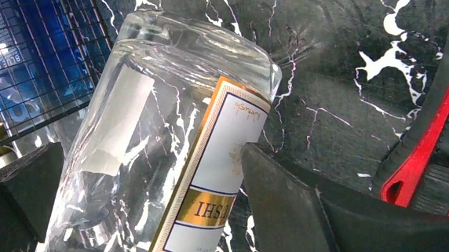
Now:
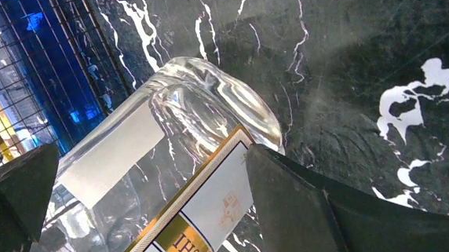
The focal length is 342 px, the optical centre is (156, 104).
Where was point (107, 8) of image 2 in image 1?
out of view
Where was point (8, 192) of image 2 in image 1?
on the gripper
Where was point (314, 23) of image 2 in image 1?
out of view
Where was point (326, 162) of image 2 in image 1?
[312, 40]
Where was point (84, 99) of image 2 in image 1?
[59, 39]
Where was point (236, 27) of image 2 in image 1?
out of view
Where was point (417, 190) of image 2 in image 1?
[404, 38]
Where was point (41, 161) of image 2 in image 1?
on the gripper
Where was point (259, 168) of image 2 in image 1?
on the gripper
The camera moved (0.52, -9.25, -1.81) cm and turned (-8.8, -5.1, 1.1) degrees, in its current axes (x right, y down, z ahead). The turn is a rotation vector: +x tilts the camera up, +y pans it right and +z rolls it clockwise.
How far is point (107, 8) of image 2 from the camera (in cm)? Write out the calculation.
Match in image 1: out of view, so can't triangulate
Estimated depth ≈ 25.6 cm
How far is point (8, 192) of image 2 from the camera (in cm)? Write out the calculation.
Match in image 1: it moves with the camera, so can't triangulate
Estimated depth ≈ 9.8 cm
